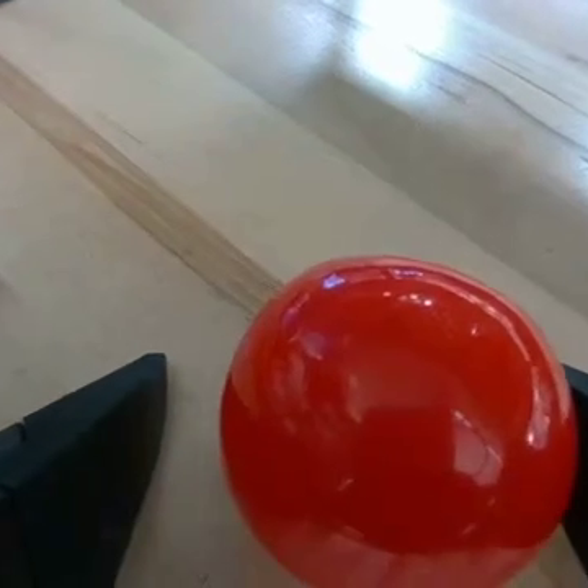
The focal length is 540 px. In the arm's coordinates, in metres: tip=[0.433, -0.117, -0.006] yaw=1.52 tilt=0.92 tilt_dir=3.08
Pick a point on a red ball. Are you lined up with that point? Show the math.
Red ball: pixel (399, 417)
Going straight down, the gripper lands at: (351, 381)
Error right in the image ≈ 0.002 m
Error up in the image ≈ -0.019 m
Image right, in the arm's axes = (cos(yaw), sin(yaw)) = (cos(1.52), sin(1.52)) = (0.051, 0.999)
Image up, in the arm's axes = (-sin(yaw), cos(yaw)) = (-0.999, 0.051)
Move = error right × image right + error up × image up = 0.002 × (0.051, 0.999) + (-0.019) × (-0.999, 0.051) = (0.019, 0.001) m
Goal = tip + move = (0.433, -0.117) + (0.019, 0.001) = (0.452, -0.116) m
Distance to move = √(0.019² + 0.001²) = 0.019 m
Lined up (within 0.02 m)? 0.019 < 0.02, so yes
